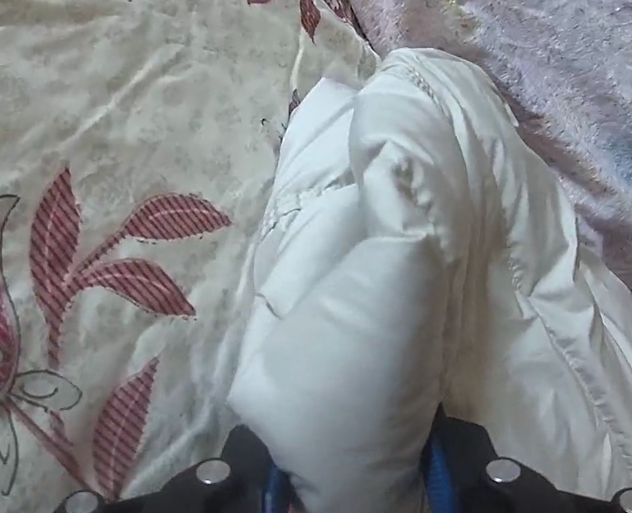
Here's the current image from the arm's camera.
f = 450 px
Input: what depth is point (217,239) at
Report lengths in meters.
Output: about 0.134 m
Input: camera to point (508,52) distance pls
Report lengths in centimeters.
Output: about 25.2 cm
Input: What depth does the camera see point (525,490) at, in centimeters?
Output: about 6.8 cm
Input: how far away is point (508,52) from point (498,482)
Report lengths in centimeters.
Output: about 26.9 cm
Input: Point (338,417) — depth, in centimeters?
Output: about 8.4 cm
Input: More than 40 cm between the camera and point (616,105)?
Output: no
